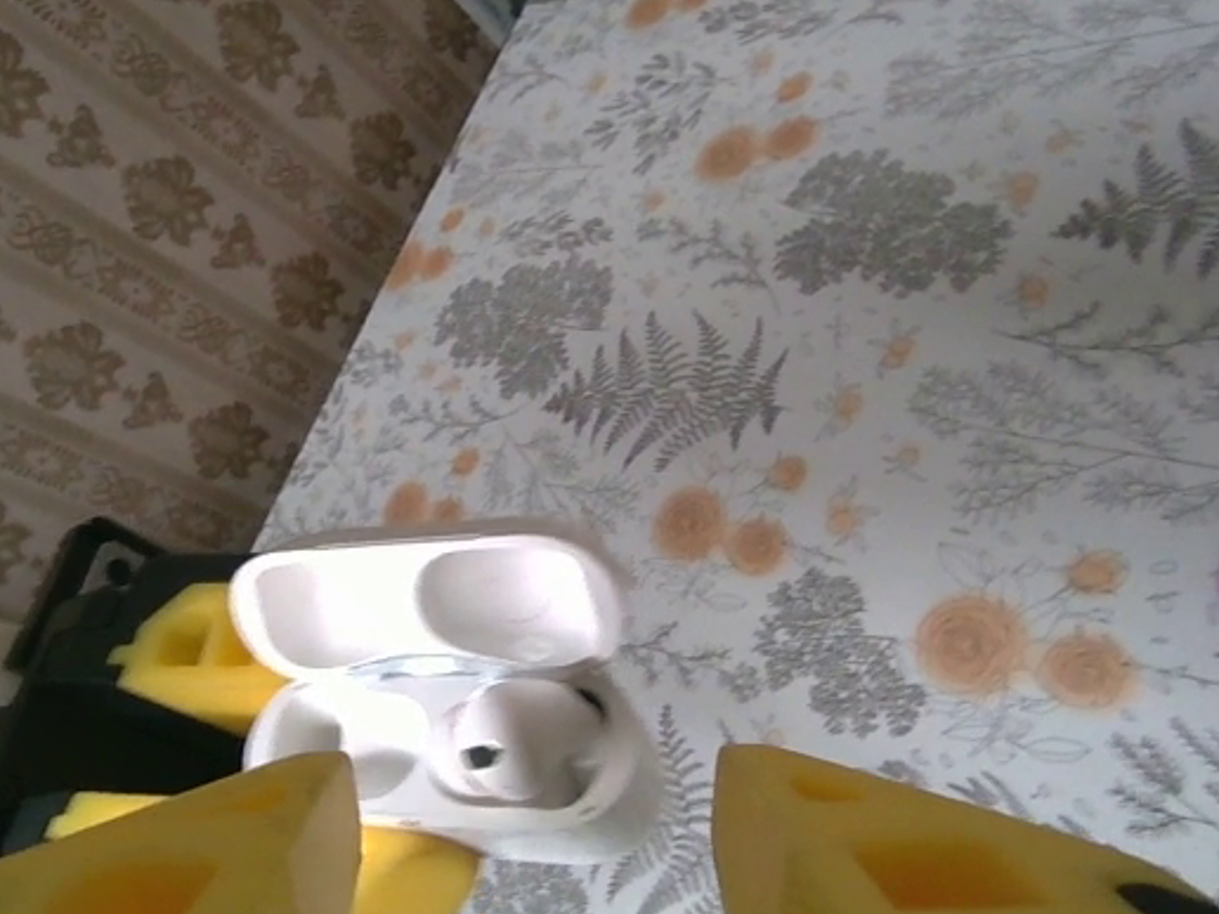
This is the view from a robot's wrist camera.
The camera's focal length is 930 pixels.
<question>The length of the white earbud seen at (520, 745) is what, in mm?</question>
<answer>22 mm</answer>
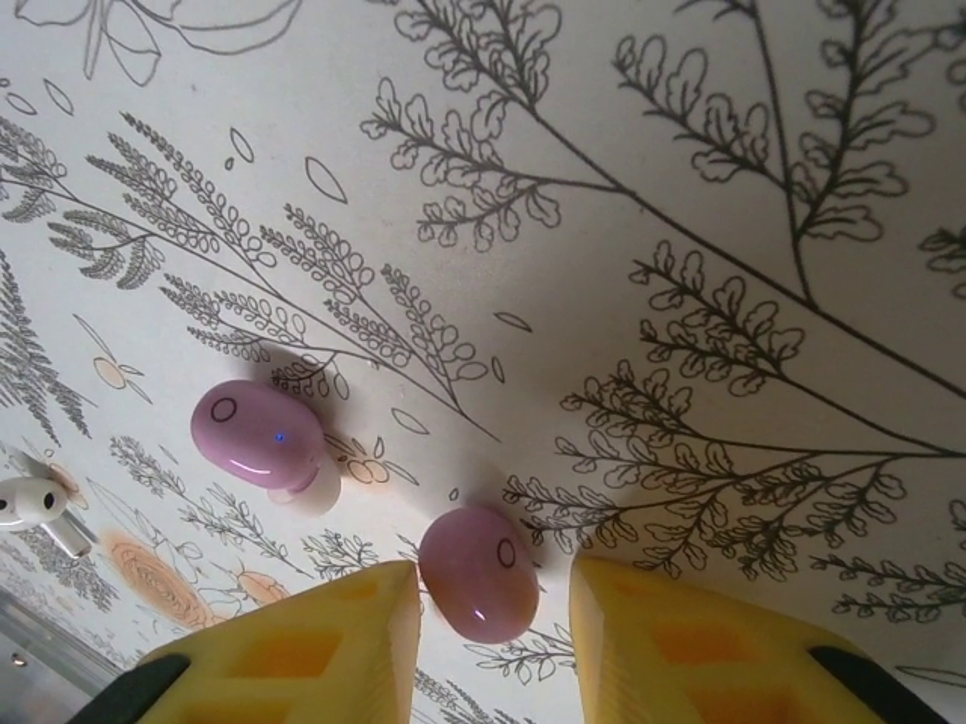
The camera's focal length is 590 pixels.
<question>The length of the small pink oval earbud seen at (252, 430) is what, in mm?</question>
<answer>27 mm</answer>
